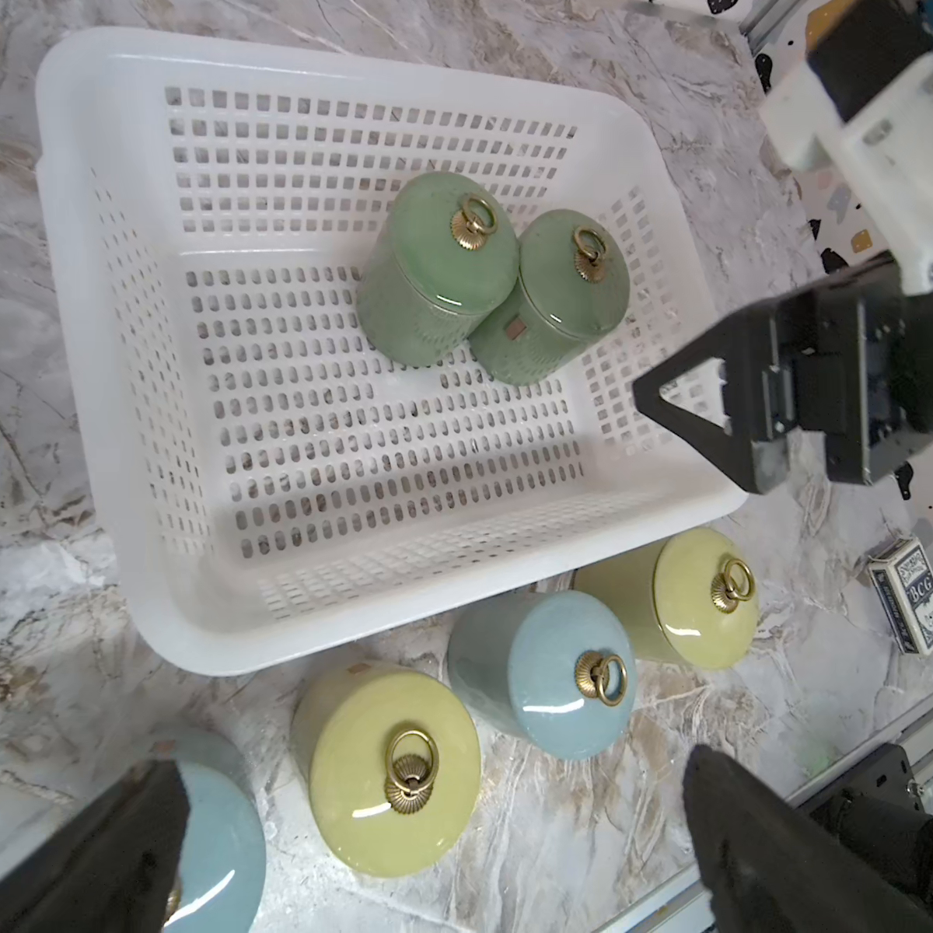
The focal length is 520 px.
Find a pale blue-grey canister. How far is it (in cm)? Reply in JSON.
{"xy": [539, 649], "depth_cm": 26.4}
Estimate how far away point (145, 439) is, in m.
0.213
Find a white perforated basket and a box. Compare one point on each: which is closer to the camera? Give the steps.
White perforated basket: at (327, 494), depth ≈ 32.3 cm
Box: at (903, 574), depth ≈ 49.6 cm
Comparison: 32.3 < 49.6
Answer: white perforated basket
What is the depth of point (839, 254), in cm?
62.4
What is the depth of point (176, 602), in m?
0.197
